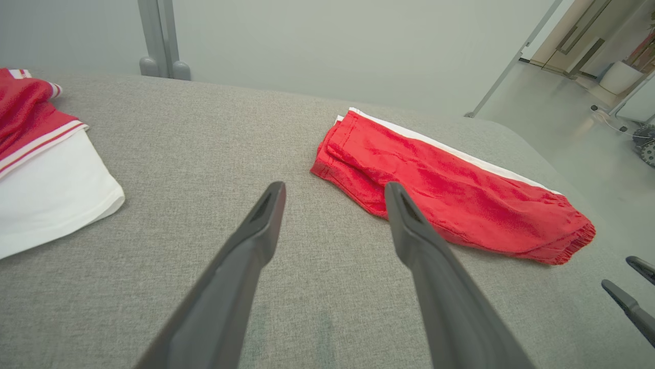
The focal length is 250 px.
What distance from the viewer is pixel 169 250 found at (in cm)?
18.0

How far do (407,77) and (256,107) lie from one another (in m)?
0.53

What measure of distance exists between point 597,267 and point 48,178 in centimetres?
60.4

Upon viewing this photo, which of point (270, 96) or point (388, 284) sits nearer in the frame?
point (388, 284)

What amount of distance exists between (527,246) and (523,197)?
65mm

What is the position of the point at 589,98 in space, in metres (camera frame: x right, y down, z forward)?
(2.941, -0.893, 2.639)

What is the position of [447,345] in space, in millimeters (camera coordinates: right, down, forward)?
(27, 37, 54)

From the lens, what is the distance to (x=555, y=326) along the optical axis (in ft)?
0.79

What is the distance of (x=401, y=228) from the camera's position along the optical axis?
0.08 meters

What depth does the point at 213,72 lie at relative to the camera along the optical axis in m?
0.61

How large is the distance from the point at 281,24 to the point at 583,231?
62.9 centimetres

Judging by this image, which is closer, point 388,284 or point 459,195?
point 388,284

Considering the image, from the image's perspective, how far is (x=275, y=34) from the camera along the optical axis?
57.3cm

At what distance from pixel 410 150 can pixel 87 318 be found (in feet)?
1.10

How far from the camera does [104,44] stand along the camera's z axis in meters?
0.51

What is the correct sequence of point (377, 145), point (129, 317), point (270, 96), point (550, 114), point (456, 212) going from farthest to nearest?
point (550, 114)
point (270, 96)
point (377, 145)
point (456, 212)
point (129, 317)

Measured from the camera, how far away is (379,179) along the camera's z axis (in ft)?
0.83

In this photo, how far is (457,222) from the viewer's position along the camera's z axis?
0.24 metres

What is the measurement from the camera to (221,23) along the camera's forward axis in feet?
1.76

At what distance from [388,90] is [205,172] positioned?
2.076 feet

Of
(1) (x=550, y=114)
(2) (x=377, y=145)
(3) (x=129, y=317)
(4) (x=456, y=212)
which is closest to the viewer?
(3) (x=129, y=317)

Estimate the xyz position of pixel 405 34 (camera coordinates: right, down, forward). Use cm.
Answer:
(19.8, -36.2, 62.0)

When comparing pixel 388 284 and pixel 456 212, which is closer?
pixel 388 284
